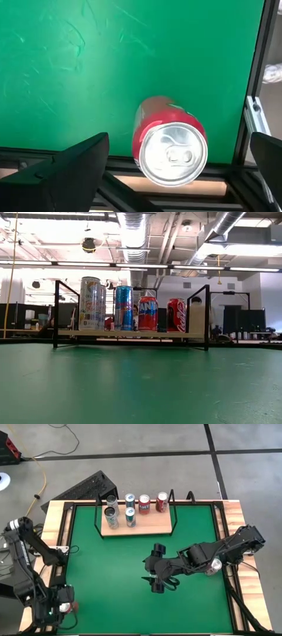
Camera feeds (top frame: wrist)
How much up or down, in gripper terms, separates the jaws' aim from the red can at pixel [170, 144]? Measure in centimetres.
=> down by 1.4
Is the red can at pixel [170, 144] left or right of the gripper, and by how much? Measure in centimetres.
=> left by 0.5
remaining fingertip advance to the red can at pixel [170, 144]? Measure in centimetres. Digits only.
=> 2.0
